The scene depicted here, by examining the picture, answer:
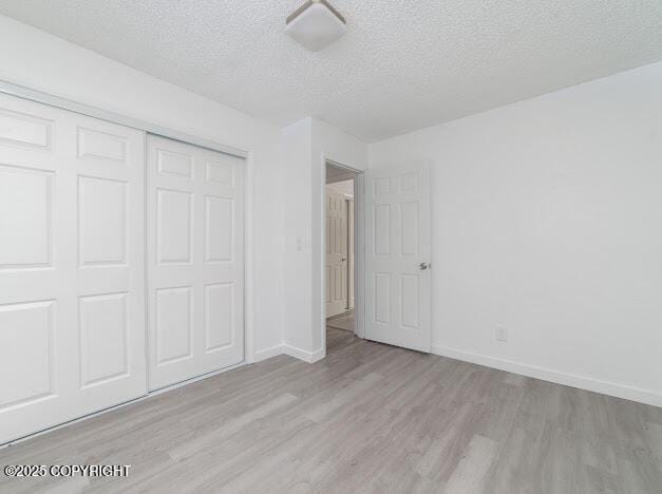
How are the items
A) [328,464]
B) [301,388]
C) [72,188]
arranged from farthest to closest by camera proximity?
[301,388], [72,188], [328,464]

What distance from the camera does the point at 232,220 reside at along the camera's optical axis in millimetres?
2758

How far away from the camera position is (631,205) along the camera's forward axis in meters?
2.17

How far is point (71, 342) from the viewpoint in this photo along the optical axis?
1.87 m

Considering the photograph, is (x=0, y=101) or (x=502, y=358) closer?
(x=0, y=101)

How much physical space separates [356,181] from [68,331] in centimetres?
307

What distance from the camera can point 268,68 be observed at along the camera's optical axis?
2135mm

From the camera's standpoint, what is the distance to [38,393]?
68.9 inches

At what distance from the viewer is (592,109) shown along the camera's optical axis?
7.57ft

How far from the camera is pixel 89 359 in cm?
194

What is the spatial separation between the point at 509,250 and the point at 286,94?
8.11 ft

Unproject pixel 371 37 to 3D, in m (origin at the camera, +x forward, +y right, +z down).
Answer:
(1.81, 0.25, -1.32)

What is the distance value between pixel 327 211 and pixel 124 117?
9.82 ft

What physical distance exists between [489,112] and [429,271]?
1.67 m

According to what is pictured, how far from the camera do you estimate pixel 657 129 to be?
2.09 meters

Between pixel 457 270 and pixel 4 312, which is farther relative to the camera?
pixel 457 270

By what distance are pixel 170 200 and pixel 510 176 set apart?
3024mm

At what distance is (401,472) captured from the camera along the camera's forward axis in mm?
1455

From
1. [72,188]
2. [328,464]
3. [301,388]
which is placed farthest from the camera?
[301,388]

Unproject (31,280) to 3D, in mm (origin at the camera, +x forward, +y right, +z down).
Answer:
(1730, -1807, 200)

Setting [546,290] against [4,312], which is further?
[546,290]

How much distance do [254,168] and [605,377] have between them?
11.5 feet

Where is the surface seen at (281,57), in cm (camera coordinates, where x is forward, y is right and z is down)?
(201, -35, -133)
